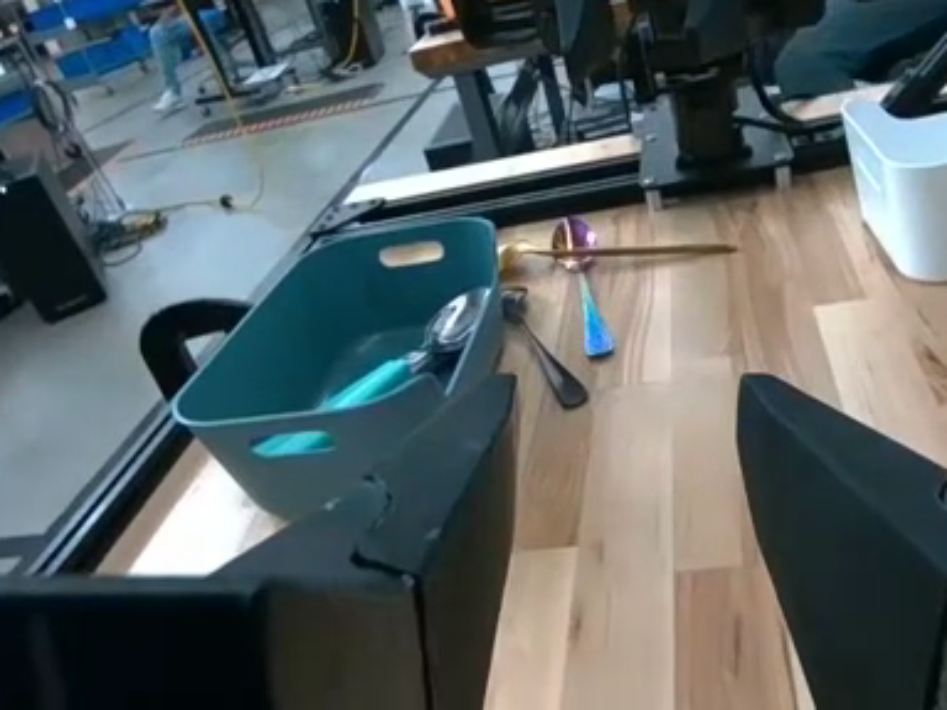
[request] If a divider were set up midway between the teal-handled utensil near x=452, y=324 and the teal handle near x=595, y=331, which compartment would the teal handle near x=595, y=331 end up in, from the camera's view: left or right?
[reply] right
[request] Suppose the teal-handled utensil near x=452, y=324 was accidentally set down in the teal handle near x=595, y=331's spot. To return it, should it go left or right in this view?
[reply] left
